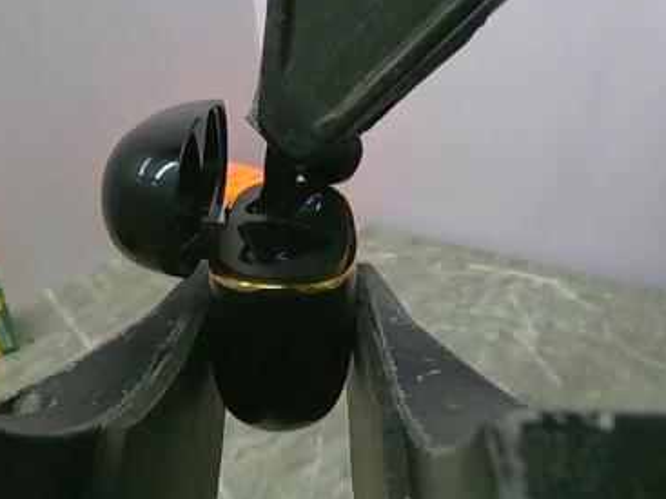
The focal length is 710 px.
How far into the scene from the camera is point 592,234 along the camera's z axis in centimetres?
77.3

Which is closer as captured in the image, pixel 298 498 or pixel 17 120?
pixel 298 498

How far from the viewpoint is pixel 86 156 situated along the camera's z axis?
83.4 centimetres

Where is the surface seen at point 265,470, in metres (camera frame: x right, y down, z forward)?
(-0.049, 0.159, 0.526)

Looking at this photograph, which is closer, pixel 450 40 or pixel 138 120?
pixel 450 40

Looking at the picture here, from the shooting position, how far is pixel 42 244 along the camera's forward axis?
32.32 inches

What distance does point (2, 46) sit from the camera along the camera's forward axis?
2.377 feet

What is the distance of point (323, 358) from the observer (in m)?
0.118

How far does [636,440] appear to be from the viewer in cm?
3.4

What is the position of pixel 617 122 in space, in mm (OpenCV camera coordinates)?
(285, -127, 705)

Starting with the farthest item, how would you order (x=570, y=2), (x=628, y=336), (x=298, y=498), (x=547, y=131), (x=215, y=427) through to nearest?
(x=547, y=131), (x=570, y=2), (x=628, y=336), (x=298, y=498), (x=215, y=427)

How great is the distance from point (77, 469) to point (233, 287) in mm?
58

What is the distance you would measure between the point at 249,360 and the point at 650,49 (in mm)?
656

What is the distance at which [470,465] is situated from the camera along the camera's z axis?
0.143 ft

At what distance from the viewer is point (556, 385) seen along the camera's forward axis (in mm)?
582

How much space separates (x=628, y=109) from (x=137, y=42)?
562mm

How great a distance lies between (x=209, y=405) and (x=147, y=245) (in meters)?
0.029

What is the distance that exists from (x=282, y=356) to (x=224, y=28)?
890 mm

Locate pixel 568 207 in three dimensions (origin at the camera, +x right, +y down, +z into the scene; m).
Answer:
(0.257, -0.046, 0.777)

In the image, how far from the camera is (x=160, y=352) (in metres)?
0.095

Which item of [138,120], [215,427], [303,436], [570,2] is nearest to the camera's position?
[215,427]

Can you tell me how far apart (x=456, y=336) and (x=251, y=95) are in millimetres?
510

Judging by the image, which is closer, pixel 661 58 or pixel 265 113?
pixel 265 113
